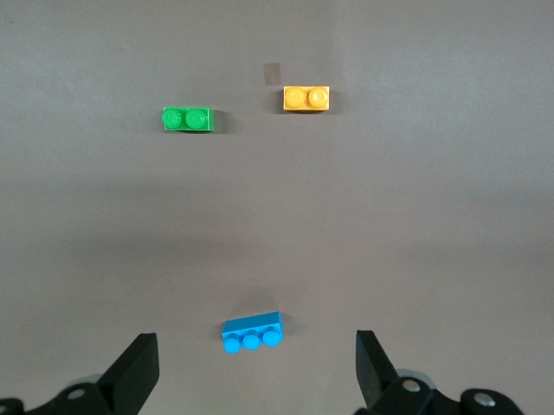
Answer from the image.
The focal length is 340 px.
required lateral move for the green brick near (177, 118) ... left
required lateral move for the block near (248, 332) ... left
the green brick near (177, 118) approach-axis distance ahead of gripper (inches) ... 11.9
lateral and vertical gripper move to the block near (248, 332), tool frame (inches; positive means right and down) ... [-1.6, 6.5]
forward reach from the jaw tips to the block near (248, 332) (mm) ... 363
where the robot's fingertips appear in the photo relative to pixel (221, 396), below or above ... above
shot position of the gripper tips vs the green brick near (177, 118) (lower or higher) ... lower
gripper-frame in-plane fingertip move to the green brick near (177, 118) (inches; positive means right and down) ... [-5.0, -6.3]
